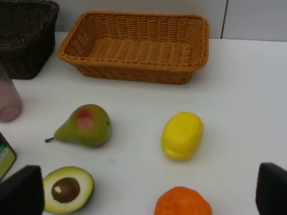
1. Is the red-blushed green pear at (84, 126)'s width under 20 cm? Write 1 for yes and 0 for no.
1
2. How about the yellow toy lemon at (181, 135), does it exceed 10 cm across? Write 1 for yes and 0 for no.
0
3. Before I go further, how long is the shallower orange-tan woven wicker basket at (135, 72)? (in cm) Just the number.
29.6
